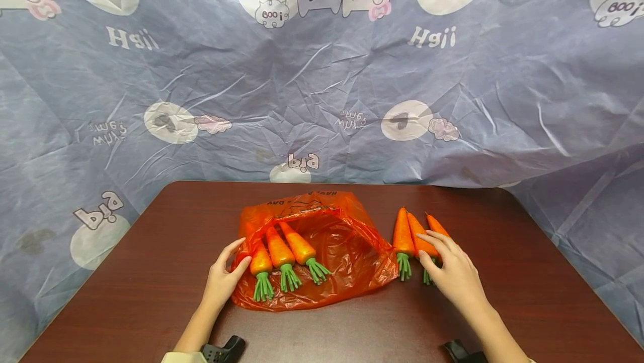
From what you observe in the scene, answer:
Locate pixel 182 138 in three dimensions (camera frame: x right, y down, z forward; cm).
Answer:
(-37.2, -13.4, 66.4)

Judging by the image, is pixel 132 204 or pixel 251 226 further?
pixel 132 204

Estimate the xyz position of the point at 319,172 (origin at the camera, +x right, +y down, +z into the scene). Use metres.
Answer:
(0.012, -0.034, 0.765)

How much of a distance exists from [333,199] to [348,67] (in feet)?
1.097

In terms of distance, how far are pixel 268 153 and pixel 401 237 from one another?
44.5 centimetres

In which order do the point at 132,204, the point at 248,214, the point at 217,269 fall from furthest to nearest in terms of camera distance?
the point at 132,204, the point at 248,214, the point at 217,269

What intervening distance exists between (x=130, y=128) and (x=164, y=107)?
10.7cm

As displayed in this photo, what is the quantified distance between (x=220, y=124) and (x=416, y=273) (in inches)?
24.28

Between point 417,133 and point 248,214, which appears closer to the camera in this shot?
point 248,214

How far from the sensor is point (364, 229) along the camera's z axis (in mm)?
467

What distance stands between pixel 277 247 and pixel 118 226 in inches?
16.82

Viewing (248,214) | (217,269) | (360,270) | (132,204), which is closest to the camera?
(217,269)

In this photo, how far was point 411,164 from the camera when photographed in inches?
27.97

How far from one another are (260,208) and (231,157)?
254 millimetres

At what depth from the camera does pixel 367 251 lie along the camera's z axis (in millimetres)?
523

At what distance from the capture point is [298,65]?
0.517 metres

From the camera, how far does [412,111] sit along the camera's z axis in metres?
0.618

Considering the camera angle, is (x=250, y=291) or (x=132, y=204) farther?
(x=132, y=204)

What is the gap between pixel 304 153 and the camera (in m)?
0.713

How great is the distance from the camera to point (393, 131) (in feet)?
2.191

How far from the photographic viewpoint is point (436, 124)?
616mm

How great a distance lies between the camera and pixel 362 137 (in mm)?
674

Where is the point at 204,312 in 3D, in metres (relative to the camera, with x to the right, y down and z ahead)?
(-0.181, 0.237, 0.389)
